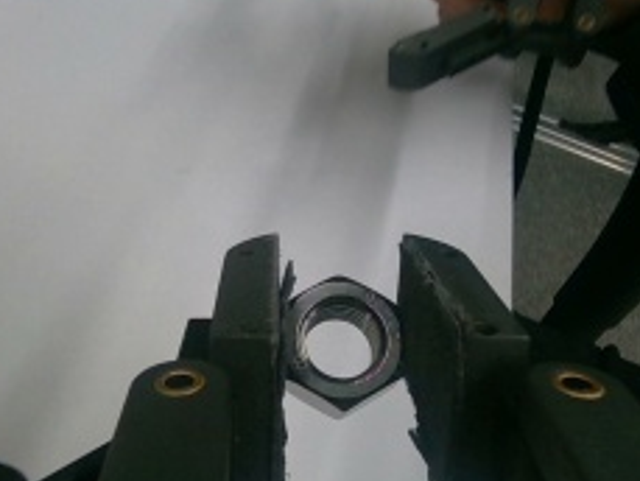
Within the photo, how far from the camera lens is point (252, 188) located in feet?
0.91

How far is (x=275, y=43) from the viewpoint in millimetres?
335

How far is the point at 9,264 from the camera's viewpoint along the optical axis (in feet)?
0.74

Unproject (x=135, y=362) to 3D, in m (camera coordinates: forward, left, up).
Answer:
(0.220, 0.068, -0.045)

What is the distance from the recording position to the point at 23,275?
224 mm

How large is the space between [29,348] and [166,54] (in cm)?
16.6

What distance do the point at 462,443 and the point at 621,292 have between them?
469 mm

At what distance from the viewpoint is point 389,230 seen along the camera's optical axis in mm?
288

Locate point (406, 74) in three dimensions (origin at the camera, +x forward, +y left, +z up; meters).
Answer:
(0.221, -0.031, 0.060)

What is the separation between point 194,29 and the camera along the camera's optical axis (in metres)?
0.32

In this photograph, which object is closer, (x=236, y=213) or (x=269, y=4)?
(x=236, y=213)

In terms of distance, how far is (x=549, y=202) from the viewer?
133.3cm

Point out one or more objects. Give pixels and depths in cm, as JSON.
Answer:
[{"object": "steel nut", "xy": [342, 342], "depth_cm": 24.9}]

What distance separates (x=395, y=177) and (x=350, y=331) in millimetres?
92

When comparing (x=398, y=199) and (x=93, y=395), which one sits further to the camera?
(x=398, y=199)

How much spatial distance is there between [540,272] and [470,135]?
3.129 ft

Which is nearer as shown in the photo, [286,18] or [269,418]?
[269,418]

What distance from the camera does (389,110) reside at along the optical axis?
1.094 feet
